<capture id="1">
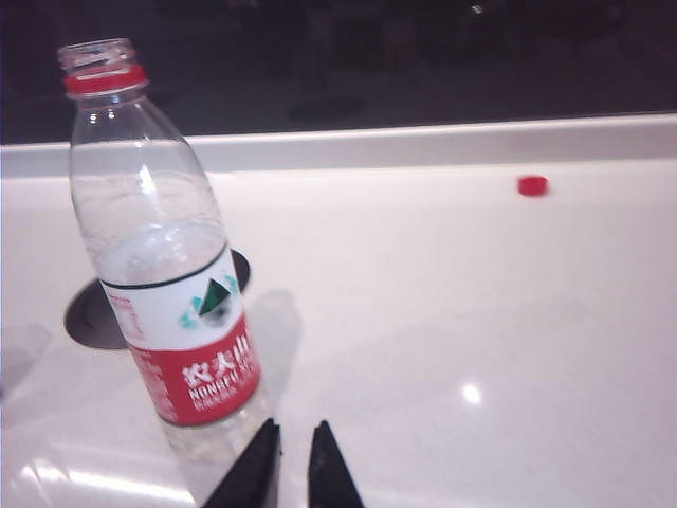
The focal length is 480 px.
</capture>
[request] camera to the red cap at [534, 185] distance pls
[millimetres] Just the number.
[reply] 564
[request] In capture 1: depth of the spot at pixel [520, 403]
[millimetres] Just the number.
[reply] 300
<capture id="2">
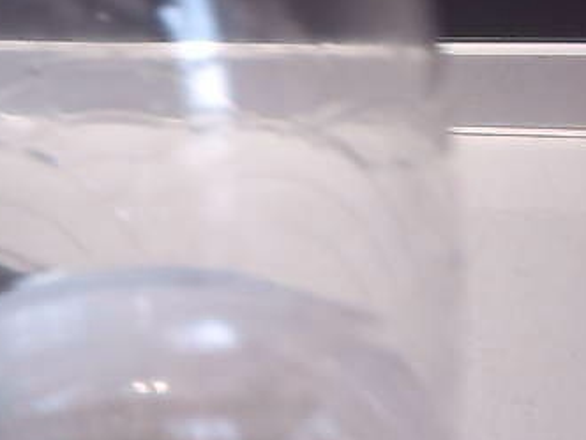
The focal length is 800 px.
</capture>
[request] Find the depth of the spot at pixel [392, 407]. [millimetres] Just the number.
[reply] 288
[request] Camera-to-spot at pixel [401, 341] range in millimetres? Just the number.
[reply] 325
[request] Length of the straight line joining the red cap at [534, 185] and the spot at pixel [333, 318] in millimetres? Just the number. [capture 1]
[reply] 314
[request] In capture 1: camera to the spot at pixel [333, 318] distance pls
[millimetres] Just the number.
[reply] 397
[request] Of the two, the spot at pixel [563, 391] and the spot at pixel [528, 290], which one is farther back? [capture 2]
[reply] spot at pixel [528, 290]
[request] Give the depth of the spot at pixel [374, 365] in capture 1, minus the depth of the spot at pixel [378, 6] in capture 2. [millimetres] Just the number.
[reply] -197
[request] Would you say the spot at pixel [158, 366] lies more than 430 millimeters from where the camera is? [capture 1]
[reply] no
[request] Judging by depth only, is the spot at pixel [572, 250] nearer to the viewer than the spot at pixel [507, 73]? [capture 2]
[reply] yes
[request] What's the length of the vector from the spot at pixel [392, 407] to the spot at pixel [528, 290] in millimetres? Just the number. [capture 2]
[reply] 109
